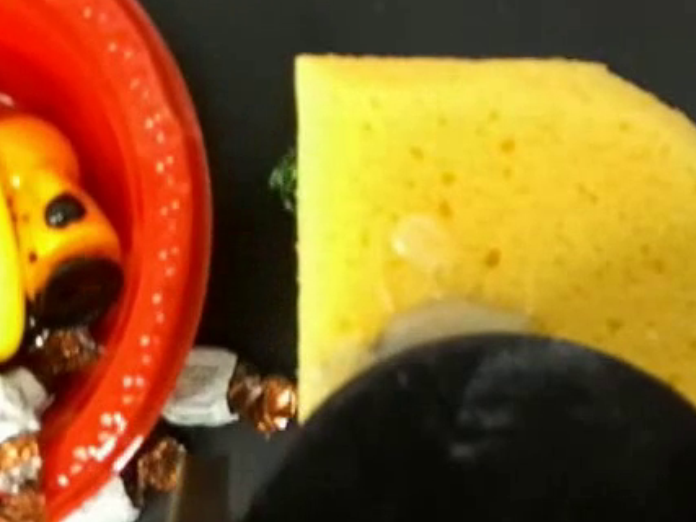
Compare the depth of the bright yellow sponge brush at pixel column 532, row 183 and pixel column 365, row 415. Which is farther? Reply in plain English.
The bright yellow sponge brush at pixel column 532, row 183 is further away.

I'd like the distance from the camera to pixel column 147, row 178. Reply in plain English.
28.8 cm from the camera.

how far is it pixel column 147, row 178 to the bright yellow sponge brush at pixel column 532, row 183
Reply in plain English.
I get 14.0 cm.

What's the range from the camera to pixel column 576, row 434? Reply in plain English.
Roughly 14.4 cm from the viewpoint.

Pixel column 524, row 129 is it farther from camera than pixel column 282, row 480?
yep

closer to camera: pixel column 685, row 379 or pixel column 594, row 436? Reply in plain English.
Looks like pixel column 594, row 436.

